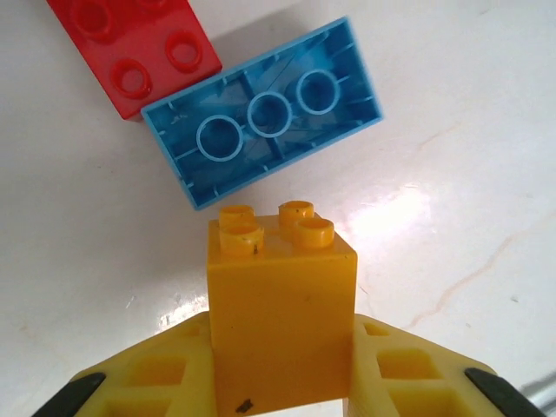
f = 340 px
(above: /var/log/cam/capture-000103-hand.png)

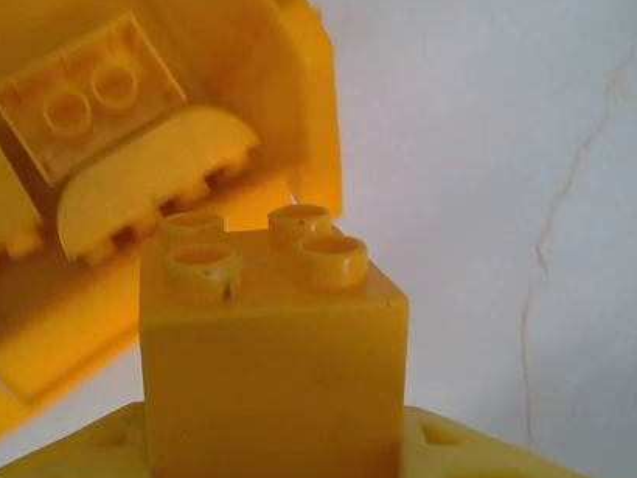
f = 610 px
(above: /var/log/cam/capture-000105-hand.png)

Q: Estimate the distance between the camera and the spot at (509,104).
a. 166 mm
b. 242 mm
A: b
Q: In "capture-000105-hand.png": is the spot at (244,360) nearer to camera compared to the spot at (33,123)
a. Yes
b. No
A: a
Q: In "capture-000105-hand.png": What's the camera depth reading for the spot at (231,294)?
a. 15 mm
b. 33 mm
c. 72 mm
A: c
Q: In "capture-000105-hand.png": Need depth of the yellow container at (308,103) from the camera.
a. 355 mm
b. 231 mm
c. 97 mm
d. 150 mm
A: d
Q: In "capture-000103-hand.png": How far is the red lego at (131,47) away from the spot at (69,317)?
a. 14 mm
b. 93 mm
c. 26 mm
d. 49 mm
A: b
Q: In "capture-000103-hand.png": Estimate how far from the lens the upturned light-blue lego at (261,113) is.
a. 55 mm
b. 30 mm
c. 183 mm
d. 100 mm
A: d
